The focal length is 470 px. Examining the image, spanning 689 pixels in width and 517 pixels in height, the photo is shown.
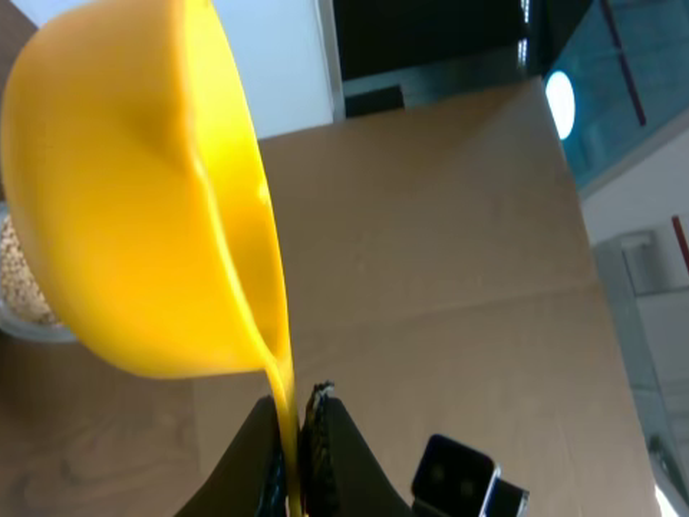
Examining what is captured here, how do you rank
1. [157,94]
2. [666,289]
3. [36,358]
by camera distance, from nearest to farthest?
1. [157,94]
2. [36,358]
3. [666,289]

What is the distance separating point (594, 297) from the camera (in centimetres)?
78.3

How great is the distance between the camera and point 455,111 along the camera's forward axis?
879 mm

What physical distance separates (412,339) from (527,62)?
56.9cm

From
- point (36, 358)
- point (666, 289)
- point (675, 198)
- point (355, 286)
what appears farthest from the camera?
point (666, 289)

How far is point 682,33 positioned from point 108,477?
109.58 inches

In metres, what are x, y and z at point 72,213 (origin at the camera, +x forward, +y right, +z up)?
(0.068, -0.042, 0.007)

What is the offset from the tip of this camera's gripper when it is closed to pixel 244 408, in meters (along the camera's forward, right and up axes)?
(0.781, -0.182, -0.253)

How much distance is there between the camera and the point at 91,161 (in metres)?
0.07

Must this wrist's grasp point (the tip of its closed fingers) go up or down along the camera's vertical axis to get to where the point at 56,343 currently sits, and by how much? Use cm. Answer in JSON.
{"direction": "down", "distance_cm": 6.5}

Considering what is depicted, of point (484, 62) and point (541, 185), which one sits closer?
point (541, 185)

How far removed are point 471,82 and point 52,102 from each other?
0.94 meters

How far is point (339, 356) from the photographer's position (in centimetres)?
85.1

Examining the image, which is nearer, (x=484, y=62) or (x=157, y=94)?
(x=157, y=94)

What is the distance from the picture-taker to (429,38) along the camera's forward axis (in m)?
0.86

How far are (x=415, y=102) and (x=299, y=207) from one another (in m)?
0.30

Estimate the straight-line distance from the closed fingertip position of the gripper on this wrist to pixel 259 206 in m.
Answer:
0.07

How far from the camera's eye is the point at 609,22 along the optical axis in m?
2.35

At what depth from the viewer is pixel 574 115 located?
2.34 m

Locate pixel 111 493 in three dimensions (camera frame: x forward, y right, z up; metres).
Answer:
(0.573, -0.302, -0.304)

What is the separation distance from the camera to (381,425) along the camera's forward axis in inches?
32.14

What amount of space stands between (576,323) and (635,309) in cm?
160.9

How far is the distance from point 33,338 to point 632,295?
232.1 centimetres

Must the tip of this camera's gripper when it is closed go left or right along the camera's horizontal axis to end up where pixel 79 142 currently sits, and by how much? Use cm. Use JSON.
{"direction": "left", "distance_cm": 3.1}

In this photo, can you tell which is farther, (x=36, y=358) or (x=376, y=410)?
(x=376, y=410)

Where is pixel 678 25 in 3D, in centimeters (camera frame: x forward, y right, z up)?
(223.9, 150.5, 105.9)

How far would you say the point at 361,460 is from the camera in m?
0.07
